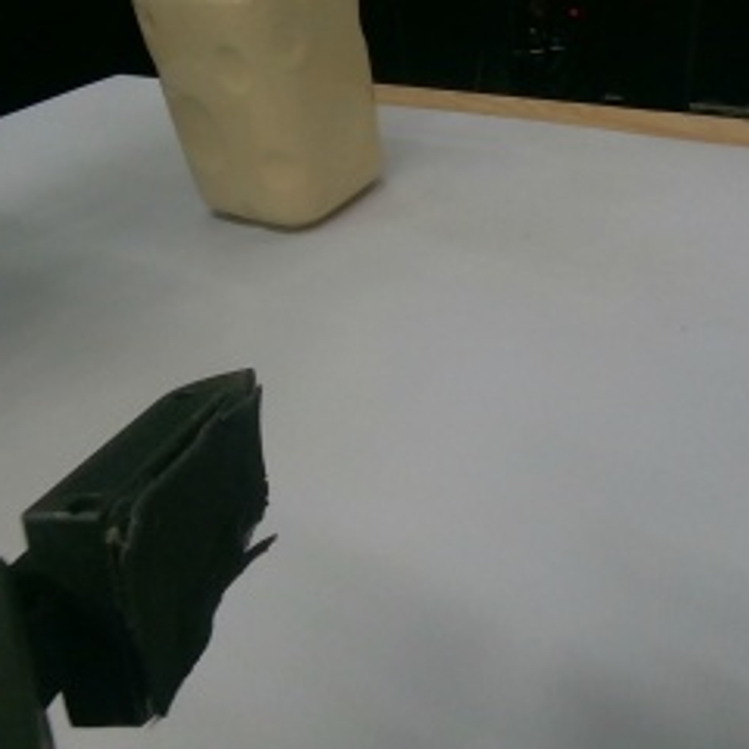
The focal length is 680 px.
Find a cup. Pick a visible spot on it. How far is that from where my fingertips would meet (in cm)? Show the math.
Where the fingertips would meet: pixel (521, 413), depth ≈ 11.2 cm
Cup: pixel (269, 107), depth ≈ 30.5 cm
Ahead = object depth − fingertip depth = 30.5 − 11.2 = 19.3 cm
Right of the fingertips ≈ -9.8 cm
Down from the fingertips ≈ -12.6 cm
Straight-line distance = √(ahead² + right² + down²) = √(19.3² + (-9.8)² + (-12.6)²) = 25.0 cm
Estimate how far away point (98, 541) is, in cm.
6.3
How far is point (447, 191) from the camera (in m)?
0.372
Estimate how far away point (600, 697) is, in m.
0.156
